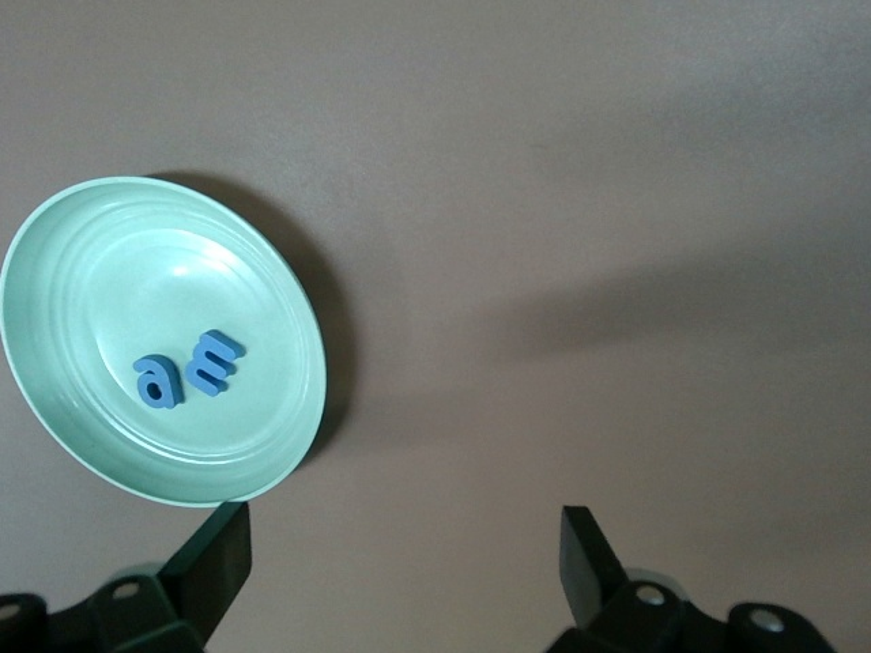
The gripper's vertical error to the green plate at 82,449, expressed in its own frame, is 1 inch down.
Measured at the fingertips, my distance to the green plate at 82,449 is 11 inches.
